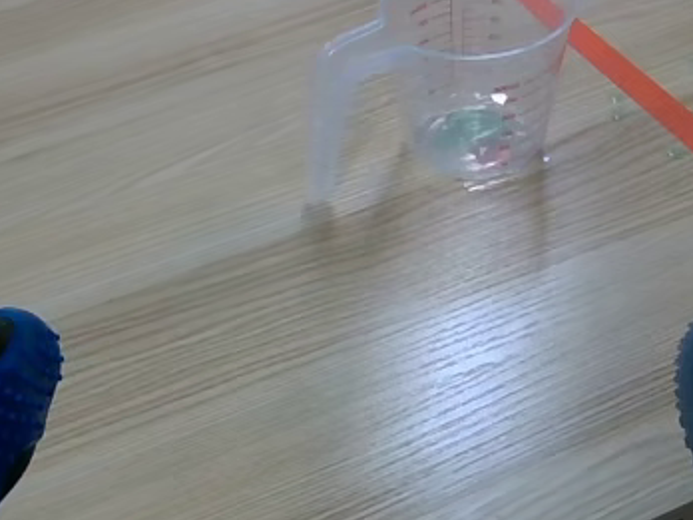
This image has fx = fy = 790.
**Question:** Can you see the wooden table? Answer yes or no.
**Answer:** Yes

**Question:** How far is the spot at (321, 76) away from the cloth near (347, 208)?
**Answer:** Cloth not visible

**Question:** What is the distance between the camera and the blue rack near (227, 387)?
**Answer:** Not in frame

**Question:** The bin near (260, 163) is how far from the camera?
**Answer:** No bin in view

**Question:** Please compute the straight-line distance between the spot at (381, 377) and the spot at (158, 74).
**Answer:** 27.7cm

